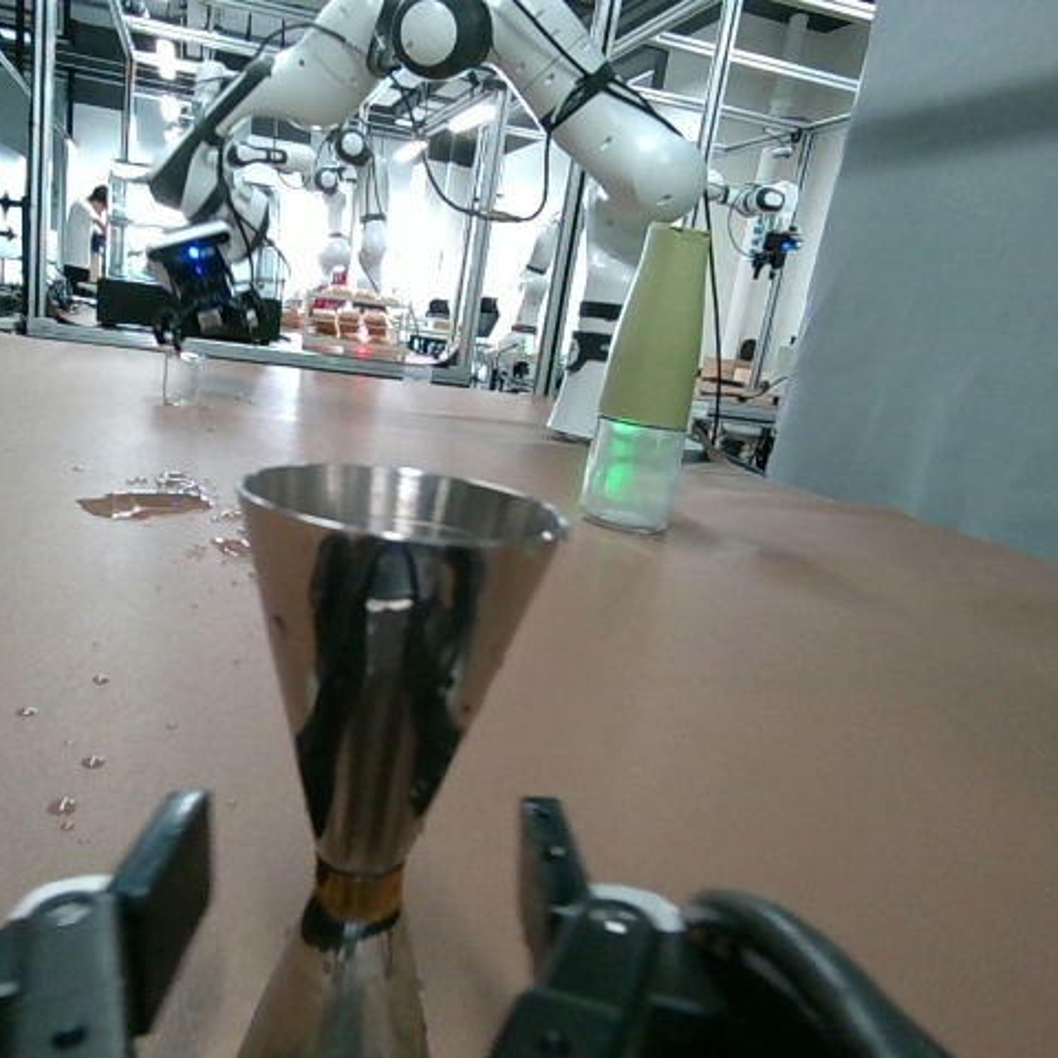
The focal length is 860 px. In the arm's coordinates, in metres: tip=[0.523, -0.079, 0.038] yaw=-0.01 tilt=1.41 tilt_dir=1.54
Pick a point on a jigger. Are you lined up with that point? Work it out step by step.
Jigger: at (393, 640)
Going straight down, the gripper lands at: (343, 1035)
Offset right in the image ≈ 0.000 m
Offset up in the image ≈ -0.026 m (measured parallel to the ground, though from here the point appears above the landing spot)
Image right, in the arm's axes = (cos(yaw), sin(yaw)) = (cos(-0.01), sin(-0.01)) = (1.000, -0.010)
Image up, in the arm's axes = (-sin(yaw), cos(yaw)) = (0.010, 1.000)
Move = offset right × image right + offset up × image up = 0.000 × (1.000, -0.010) + (-0.026) × (0.010, 1.000) = (0.000, -0.026) m
New position = tip + move = (0.523, -0.079) + (0.000, -0.026) = (0.523, -0.105) m
Distance to move = √(0.000² + (-0.026)²) = 0.026 m
Lined up (within 0.02 m)? 0.026 ≥ 0.02, so no
